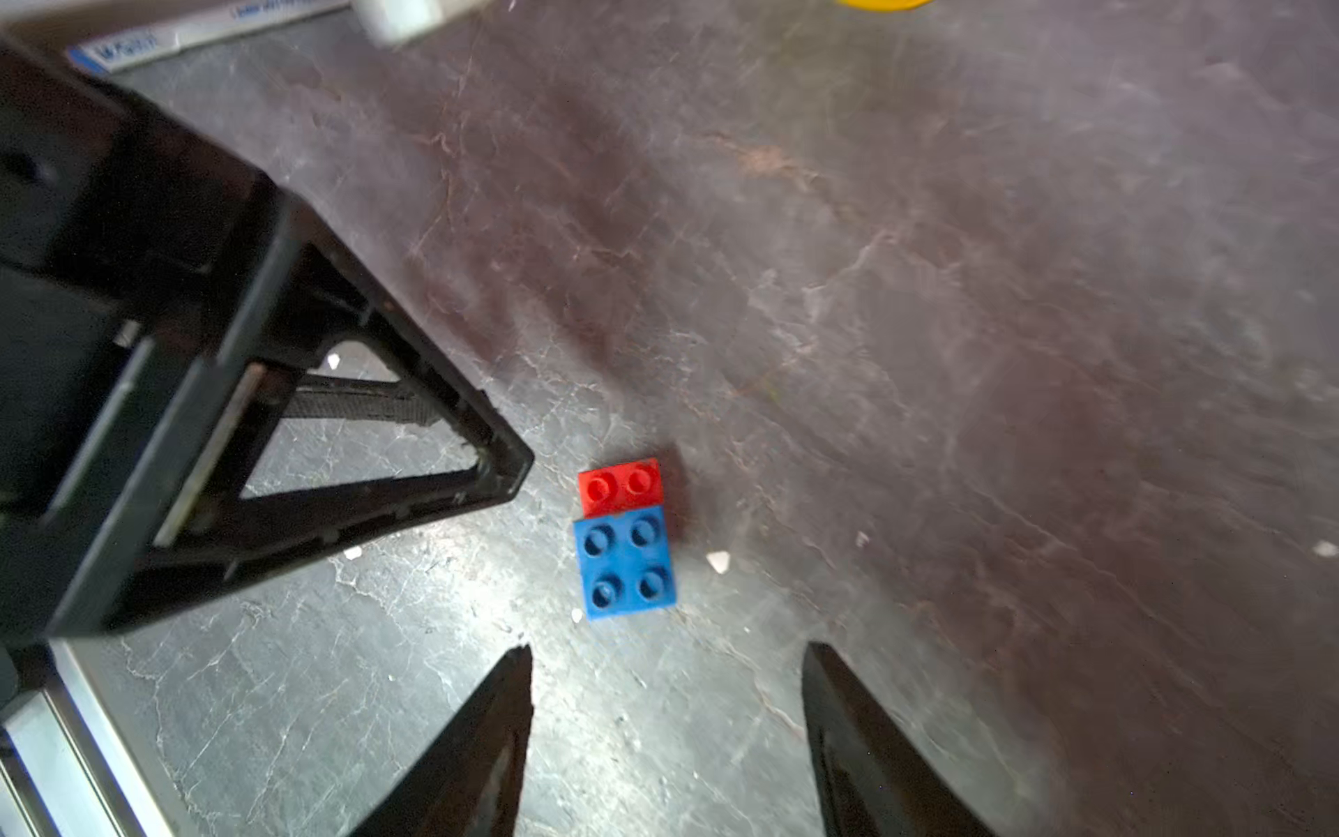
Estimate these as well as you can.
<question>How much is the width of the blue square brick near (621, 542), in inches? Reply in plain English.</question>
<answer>About 1.2 inches across.</answer>
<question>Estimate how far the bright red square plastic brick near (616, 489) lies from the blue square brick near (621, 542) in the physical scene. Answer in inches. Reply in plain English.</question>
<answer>Around 1.0 inches.</answer>
